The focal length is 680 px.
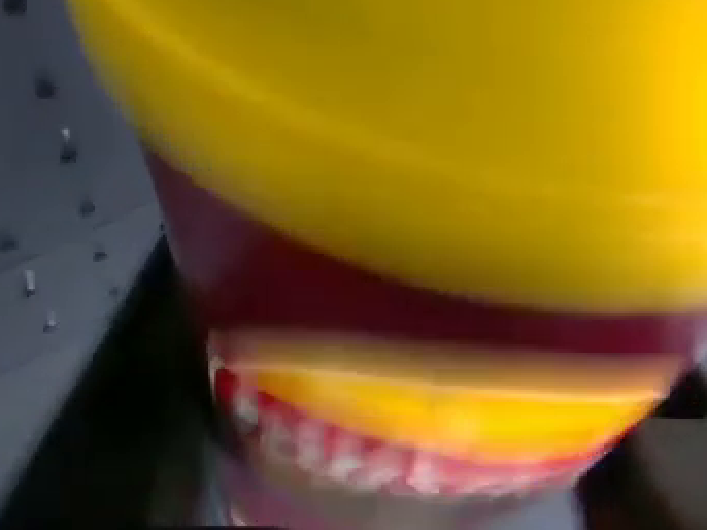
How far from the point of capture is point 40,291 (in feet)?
0.764

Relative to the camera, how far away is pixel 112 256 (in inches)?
9.51

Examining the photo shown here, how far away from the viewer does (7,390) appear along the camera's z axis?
8.80 inches

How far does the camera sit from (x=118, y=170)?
8.53 inches

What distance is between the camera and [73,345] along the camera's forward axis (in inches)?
9.55
